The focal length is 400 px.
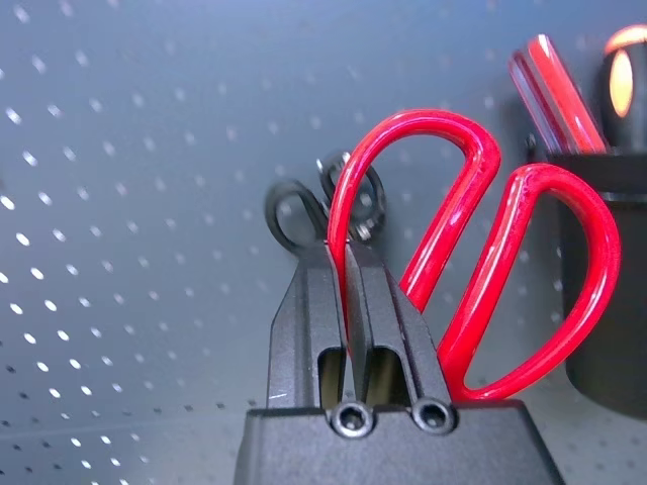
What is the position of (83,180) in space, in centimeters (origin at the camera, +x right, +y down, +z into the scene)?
(-13.1, -3.5, 21.7)

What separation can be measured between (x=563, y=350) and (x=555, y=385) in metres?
0.172

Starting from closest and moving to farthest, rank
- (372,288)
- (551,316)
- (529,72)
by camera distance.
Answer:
(372,288), (529,72), (551,316)

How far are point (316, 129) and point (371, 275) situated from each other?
0.122m

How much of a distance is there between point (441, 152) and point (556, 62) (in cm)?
6.6

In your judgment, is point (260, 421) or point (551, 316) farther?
point (551, 316)

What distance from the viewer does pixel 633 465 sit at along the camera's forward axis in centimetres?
28.3

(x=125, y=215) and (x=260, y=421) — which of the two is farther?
(x=125, y=215)

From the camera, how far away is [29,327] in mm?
249

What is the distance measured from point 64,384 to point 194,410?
88 millimetres

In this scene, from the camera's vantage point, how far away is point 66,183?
0.218 meters

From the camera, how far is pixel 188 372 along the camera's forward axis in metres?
0.259

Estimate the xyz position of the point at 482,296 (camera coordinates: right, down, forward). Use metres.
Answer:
(0.043, 0.014, 0.105)

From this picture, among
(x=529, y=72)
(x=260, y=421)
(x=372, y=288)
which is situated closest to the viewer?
(x=260, y=421)

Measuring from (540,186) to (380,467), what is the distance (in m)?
0.091

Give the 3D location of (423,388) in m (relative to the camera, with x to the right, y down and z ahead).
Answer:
(0.019, 0.028, 0.076)

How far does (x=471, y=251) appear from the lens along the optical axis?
0.242 metres

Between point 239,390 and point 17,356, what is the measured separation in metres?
0.144

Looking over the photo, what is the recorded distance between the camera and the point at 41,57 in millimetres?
204

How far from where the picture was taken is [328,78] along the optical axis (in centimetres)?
20.1

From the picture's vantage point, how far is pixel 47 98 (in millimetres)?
208

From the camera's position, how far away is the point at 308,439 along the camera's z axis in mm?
63

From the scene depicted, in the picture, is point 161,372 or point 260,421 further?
point 161,372
